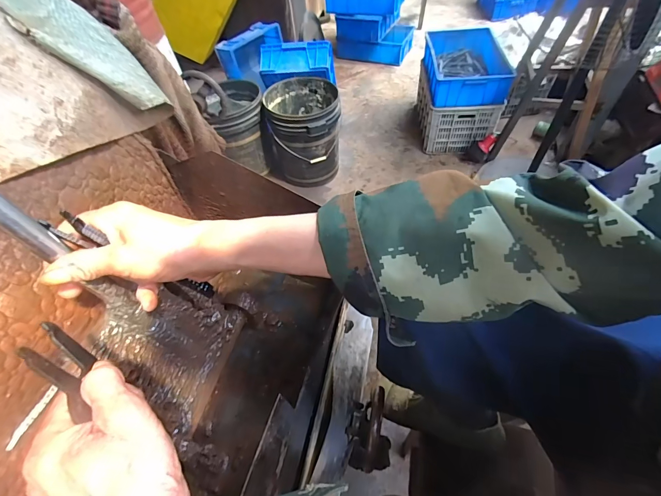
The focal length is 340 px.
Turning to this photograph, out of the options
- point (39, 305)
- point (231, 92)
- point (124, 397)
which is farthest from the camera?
point (231, 92)

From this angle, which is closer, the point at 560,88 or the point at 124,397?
the point at 124,397

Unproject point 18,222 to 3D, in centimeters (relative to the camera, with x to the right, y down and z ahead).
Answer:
(-23.0, -1.9, 24.8)

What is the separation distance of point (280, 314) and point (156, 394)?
20.7 centimetres

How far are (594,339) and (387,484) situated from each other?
0.963 metres

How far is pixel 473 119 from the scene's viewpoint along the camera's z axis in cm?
176.1

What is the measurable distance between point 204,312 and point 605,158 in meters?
2.224

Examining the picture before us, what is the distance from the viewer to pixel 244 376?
49.6 centimetres

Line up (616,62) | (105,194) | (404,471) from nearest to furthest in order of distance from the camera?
(105,194) → (404,471) → (616,62)

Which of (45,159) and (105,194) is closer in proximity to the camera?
(45,159)

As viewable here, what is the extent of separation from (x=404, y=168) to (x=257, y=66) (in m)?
1.046

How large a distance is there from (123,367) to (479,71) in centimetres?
221.3

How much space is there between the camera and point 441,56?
1887mm

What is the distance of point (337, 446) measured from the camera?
0.457m

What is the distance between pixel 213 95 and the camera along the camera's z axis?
0.749m

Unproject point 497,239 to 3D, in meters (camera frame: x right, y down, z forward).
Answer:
(0.112, -0.005, 0.226)

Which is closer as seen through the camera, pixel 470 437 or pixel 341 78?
pixel 470 437

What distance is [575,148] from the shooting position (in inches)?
67.46

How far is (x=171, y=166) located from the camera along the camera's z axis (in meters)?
0.495

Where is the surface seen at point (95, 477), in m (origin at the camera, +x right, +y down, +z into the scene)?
(-0.129, 0.126, 0.185)

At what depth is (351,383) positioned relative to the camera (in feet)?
1.722

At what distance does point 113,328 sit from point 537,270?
0.390 meters

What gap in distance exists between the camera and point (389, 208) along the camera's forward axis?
0.832 feet
